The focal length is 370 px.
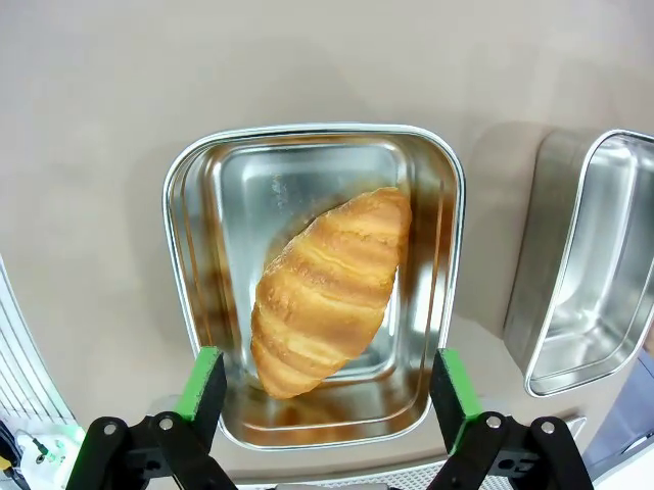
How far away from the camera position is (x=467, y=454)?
7.6 centimetres

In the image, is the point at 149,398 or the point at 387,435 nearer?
the point at 387,435

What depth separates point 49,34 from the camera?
144 millimetres

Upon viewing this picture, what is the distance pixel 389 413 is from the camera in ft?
0.722

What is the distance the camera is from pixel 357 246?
18.1 cm

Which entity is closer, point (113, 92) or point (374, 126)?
point (374, 126)

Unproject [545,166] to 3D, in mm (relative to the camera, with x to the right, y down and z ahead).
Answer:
(131, -52, 193)

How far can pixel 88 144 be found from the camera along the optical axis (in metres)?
0.176

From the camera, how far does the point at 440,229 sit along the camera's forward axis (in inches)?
6.72

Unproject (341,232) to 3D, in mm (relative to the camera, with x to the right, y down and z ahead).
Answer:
(7, -10, 182)

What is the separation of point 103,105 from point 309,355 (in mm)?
179

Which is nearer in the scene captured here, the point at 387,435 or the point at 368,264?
the point at 368,264

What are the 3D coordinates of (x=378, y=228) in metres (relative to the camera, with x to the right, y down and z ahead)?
(0.025, -0.012, 0.181)

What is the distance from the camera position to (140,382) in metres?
0.246

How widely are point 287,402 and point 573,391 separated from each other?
0.297m

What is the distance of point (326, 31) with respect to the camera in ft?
0.550

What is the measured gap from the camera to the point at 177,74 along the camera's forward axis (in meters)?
0.168

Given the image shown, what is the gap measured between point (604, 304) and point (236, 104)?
0.318 meters

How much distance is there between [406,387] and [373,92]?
18.0 centimetres

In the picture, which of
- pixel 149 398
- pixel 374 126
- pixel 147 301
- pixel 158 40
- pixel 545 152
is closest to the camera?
pixel 374 126

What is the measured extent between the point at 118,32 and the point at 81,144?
2.68 inches

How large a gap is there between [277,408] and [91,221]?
170 millimetres

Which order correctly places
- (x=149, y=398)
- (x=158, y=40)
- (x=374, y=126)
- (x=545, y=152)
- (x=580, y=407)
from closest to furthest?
(x=374, y=126)
(x=158, y=40)
(x=545, y=152)
(x=149, y=398)
(x=580, y=407)
